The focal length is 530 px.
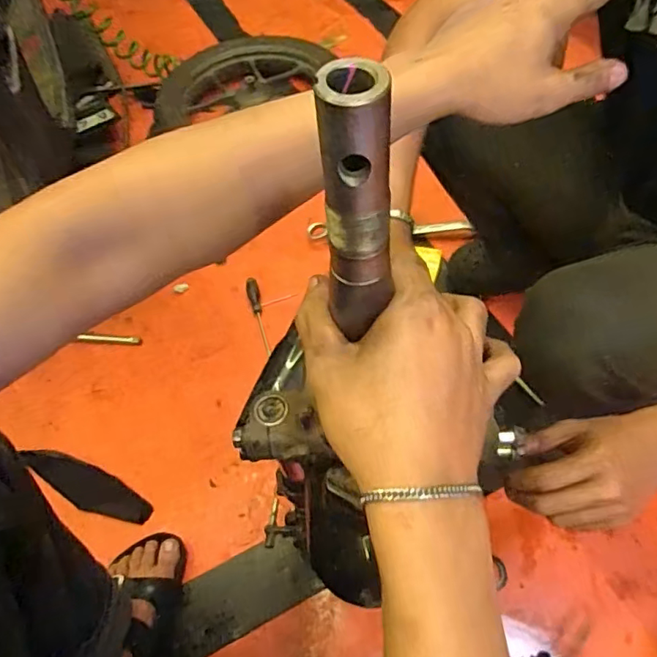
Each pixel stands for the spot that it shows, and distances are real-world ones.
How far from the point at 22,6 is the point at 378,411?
1.183m

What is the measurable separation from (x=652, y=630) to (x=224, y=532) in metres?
0.617

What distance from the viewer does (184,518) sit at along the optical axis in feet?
2.729

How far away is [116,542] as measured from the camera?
0.816 meters

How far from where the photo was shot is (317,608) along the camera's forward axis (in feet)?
2.422

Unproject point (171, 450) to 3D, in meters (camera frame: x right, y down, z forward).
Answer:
(-0.268, 0.211, 0.914)

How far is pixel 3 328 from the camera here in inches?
11.65

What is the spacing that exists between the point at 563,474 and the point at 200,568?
60.3cm

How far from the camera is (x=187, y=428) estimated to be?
3.068 ft

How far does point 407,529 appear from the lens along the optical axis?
0.214 metres

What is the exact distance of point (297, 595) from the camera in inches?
29.62

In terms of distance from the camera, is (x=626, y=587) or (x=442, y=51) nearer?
(x=442, y=51)

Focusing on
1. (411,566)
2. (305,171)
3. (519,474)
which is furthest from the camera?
(519,474)

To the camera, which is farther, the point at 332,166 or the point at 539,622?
the point at 539,622

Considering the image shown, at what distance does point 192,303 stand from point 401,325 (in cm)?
90.4

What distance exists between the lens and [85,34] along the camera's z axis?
4.611 feet

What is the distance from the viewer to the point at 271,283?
43.36 inches

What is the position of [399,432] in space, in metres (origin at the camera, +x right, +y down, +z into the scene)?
(0.031, 0.045, 0.226)

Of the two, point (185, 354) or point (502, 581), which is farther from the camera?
point (185, 354)

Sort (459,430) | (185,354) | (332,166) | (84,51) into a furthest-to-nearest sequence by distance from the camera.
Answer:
(84,51) > (185,354) > (459,430) > (332,166)

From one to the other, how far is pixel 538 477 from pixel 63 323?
33.1 cm

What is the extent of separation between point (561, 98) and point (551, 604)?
66.6 centimetres

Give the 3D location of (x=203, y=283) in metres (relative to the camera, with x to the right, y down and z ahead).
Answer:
(-0.255, -0.092, 1.108)
